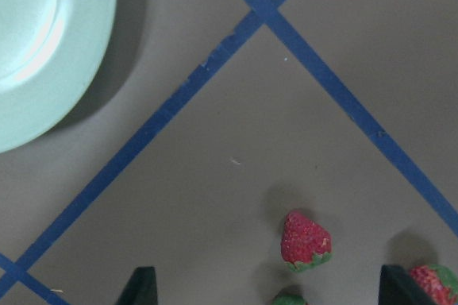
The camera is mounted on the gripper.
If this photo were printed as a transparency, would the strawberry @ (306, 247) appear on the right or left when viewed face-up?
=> right
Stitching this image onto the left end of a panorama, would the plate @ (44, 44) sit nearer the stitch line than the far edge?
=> no
